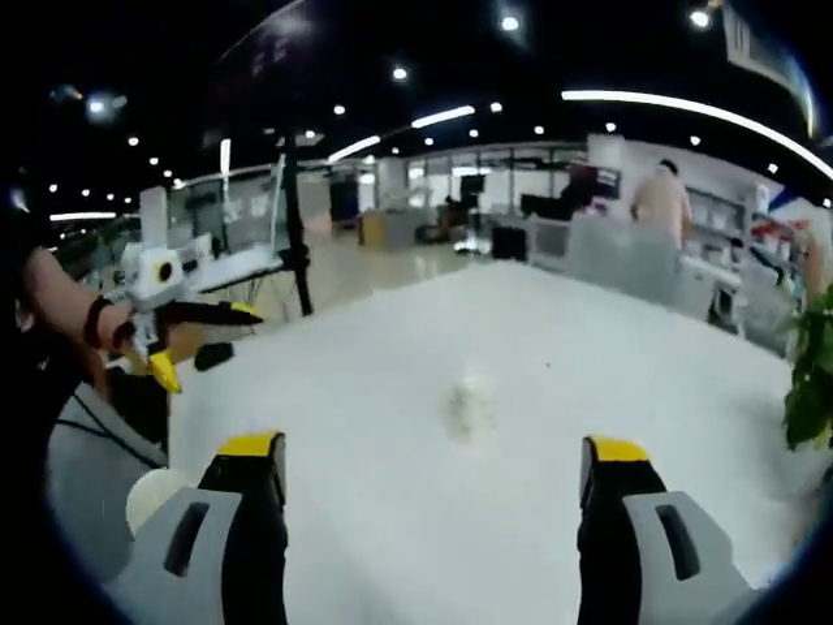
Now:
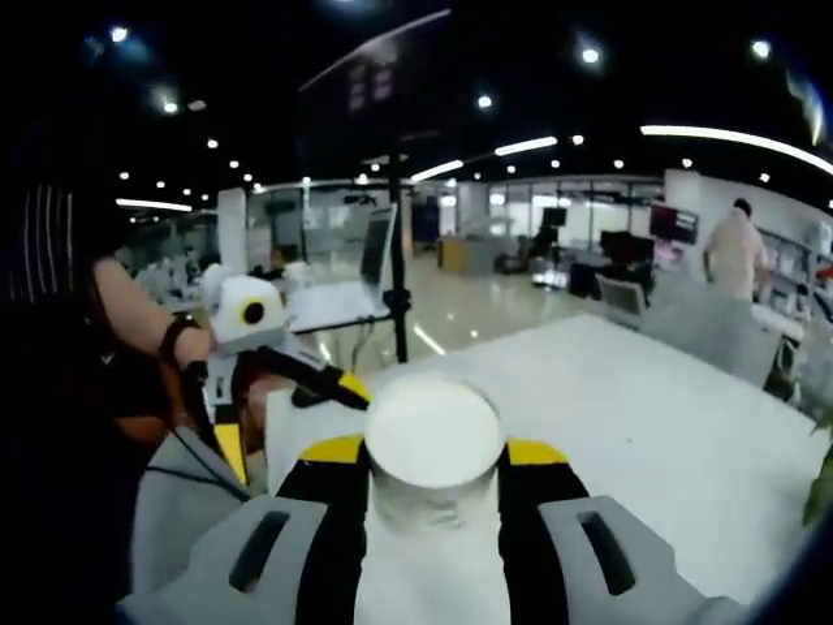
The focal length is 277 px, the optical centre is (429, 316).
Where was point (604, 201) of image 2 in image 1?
[525, 168]
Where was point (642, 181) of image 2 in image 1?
[564, 147]
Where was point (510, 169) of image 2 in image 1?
[428, 142]
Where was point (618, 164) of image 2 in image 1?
[539, 131]
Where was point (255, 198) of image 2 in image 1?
[176, 195]
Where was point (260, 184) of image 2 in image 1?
[180, 179]
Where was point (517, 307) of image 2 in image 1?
[440, 274]
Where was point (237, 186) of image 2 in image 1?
[158, 185]
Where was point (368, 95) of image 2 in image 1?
[268, 62]
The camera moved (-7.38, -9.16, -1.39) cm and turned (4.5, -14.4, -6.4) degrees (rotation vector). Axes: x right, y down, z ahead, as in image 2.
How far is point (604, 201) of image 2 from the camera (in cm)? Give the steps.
Match in image 1: (525, 168)
Lens distortion: too large to triangulate
Depth by eye ≈ 422.4 cm
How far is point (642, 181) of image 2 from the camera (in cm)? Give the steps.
Match in image 1: (564, 147)
Lens distortion: too large to triangulate
Depth by eye ≈ 350.5 cm
